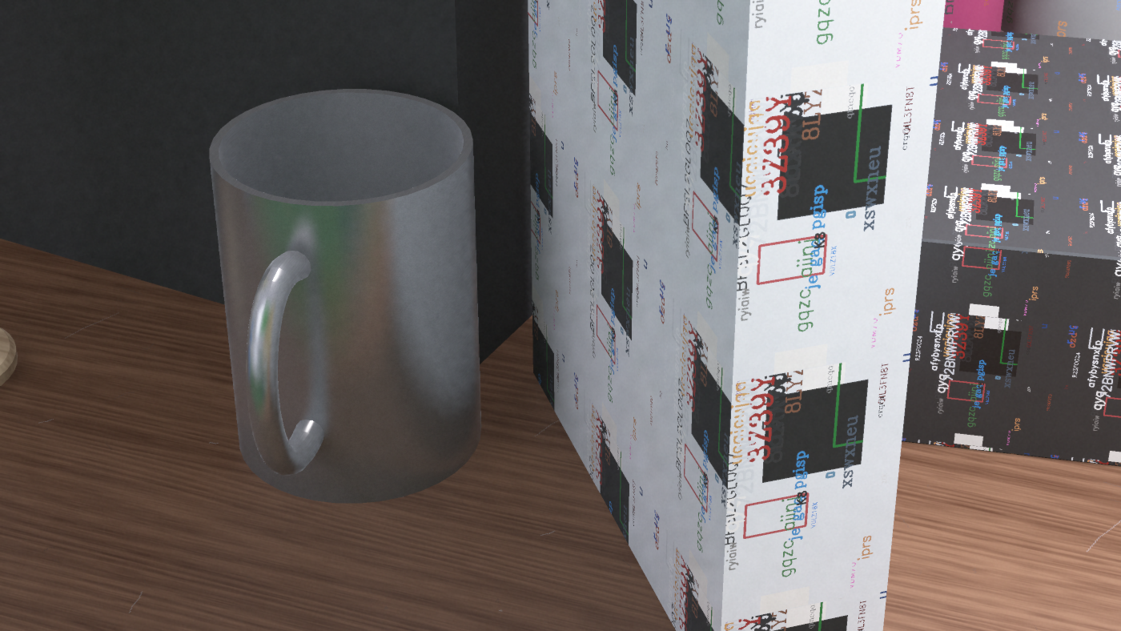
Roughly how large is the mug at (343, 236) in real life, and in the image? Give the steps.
Physical size: about 14.1 cm
Endpoints: (339, 90), (353, 503)
Size in the image = sqrt((353 - 339)^2 + (503 - 90)^2) = 413 px
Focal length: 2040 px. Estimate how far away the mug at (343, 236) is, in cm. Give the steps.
Distance from the camera = focal length * physical size / size in the image = 2040 * 14.1 / 413 = 69.6 cm
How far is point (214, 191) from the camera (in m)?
0.658
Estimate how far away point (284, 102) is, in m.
0.694
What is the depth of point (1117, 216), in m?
0.688
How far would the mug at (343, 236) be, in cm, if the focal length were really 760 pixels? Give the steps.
Distance from the camera = focal length * physical size / size in the image = 760 * 14.1 / 413 = 25.9 cm
